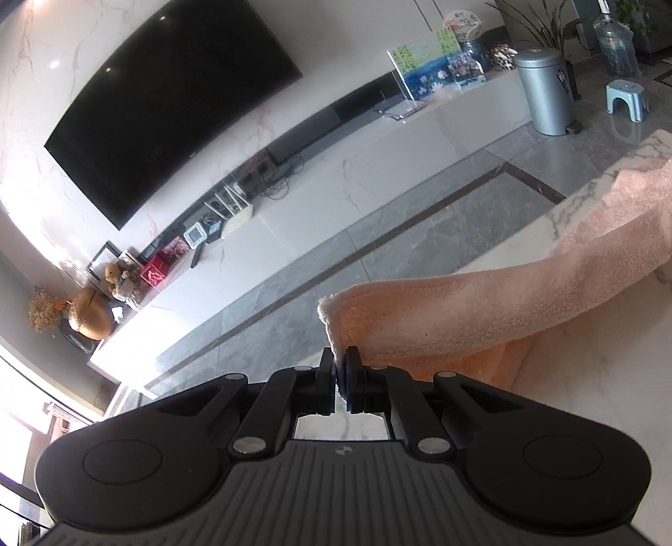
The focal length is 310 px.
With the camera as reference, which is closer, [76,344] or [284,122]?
[284,122]

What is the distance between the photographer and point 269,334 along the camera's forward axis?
1.24m

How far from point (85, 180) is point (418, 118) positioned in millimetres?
1586

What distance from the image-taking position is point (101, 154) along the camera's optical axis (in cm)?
104.7

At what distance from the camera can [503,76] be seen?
1.08 meters

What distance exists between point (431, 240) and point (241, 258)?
852 millimetres

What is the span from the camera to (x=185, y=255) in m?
1.55

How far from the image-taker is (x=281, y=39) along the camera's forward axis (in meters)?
1.05

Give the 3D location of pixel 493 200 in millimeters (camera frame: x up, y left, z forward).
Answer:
(298, -568, 1058)

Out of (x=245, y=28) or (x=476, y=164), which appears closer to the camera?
(x=245, y=28)

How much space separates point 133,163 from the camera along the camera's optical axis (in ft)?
3.70

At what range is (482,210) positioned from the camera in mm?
1057

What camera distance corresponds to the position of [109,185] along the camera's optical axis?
3.767 feet

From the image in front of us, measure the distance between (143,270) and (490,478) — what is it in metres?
1.87

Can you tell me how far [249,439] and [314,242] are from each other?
4.597ft

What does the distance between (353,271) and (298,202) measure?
38.6cm

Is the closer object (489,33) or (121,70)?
(121,70)

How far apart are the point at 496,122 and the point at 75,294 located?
2.63 meters

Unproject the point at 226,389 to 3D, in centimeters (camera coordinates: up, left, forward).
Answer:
(-3.2, 3.4, 8.5)

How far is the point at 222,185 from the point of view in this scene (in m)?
1.40

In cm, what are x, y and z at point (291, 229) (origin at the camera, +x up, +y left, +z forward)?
(22.8, 22.5, 137.9)

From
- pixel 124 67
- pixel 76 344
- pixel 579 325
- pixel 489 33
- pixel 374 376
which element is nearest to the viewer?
pixel 374 376

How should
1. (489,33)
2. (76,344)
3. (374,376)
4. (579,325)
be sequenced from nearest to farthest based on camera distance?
(374,376)
(579,325)
(489,33)
(76,344)
